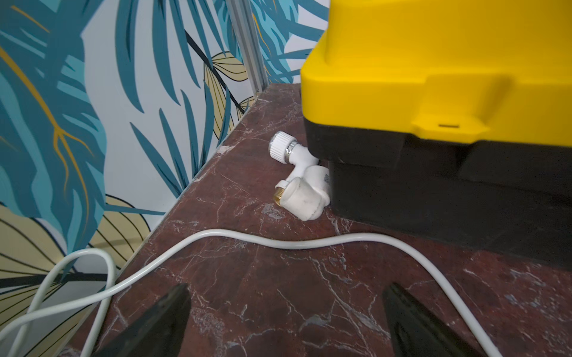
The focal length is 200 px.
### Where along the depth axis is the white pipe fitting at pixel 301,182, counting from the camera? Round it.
Approx. 20 cm

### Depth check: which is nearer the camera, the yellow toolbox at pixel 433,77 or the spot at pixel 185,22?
The yellow toolbox at pixel 433,77

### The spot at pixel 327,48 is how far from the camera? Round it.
Approx. 10 cm

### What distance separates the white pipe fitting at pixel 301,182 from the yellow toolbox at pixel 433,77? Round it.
Approx. 13 cm

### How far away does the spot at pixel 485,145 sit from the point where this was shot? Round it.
Approx. 9 cm

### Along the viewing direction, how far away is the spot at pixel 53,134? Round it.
Approx. 20 cm

